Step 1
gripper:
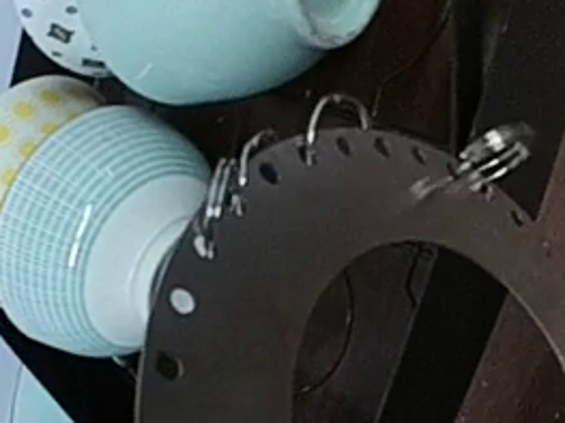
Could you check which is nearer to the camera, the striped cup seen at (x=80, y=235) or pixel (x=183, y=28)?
pixel (x=183, y=28)
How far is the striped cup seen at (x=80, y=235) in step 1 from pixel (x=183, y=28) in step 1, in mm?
89
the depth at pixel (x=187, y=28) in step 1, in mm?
219
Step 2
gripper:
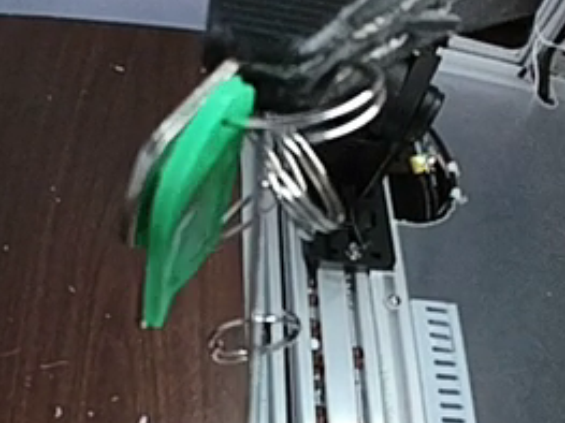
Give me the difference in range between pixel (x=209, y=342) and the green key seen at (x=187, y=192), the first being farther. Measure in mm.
386
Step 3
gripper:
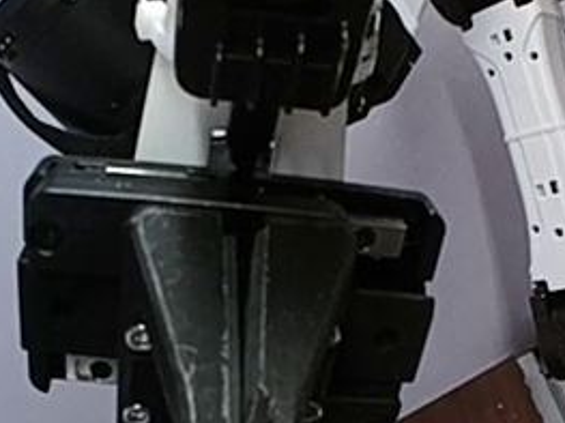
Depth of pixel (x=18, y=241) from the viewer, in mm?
700
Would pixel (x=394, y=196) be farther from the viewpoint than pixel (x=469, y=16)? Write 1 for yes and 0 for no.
0
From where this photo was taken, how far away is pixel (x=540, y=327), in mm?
459
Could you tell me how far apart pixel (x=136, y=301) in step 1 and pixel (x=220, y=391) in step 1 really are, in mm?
171
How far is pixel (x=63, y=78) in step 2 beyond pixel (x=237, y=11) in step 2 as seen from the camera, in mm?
498
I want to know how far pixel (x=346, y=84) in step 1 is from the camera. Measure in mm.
294
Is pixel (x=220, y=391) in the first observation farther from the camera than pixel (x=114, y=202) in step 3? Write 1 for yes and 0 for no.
0
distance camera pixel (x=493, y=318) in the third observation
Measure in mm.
679
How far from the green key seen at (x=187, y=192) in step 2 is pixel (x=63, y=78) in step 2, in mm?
546
